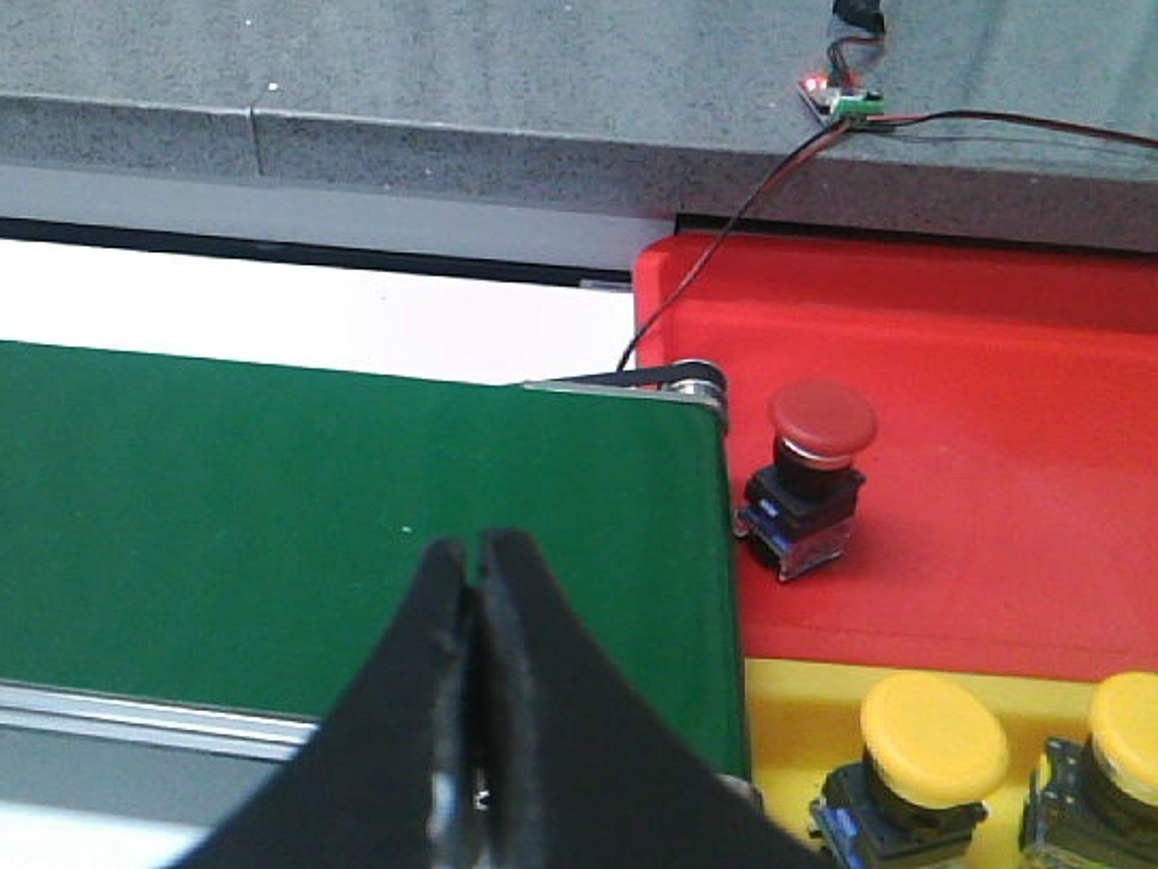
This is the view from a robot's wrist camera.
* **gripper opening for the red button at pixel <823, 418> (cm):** 3.7
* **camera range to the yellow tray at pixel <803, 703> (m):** 0.348
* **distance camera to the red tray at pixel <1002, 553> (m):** 0.429
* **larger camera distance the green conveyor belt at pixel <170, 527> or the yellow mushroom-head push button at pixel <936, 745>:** green conveyor belt
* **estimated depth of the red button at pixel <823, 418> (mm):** 383
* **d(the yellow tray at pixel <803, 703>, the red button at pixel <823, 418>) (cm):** 9.8
